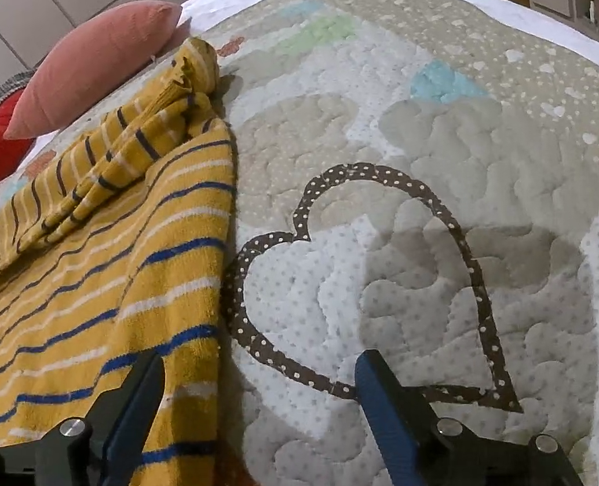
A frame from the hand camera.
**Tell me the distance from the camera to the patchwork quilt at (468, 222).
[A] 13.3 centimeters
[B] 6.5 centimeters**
[A] 13.3 centimeters

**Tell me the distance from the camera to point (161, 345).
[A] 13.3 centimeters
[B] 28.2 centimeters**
[A] 13.3 centimeters

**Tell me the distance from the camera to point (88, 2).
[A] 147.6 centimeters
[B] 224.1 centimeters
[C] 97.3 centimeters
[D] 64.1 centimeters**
[A] 147.6 centimeters

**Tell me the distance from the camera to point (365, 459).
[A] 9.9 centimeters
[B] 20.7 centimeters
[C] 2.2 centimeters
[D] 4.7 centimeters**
[A] 9.9 centimeters

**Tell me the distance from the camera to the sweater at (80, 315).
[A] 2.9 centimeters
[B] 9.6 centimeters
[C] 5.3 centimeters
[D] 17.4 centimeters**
[D] 17.4 centimeters

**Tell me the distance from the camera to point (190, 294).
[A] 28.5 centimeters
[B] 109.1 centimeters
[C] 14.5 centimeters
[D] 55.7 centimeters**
[C] 14.5 centimeters

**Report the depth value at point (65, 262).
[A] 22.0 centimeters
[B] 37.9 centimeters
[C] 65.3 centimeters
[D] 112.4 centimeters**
[A] 22.0 centimeters

